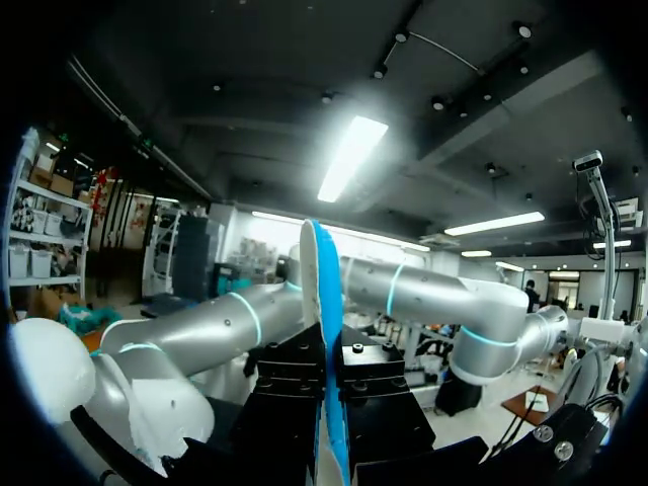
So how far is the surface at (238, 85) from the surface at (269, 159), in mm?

1686 millimetres

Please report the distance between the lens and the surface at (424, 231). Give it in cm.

Estimated at 480.5 centimetres.

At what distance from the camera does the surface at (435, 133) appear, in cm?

About 192.1 centimetres.

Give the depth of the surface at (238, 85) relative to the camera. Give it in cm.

Roughly 179.9 centimetres from the viewpoint.

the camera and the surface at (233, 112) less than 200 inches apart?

Yep.

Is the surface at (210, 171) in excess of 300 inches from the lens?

Nope.

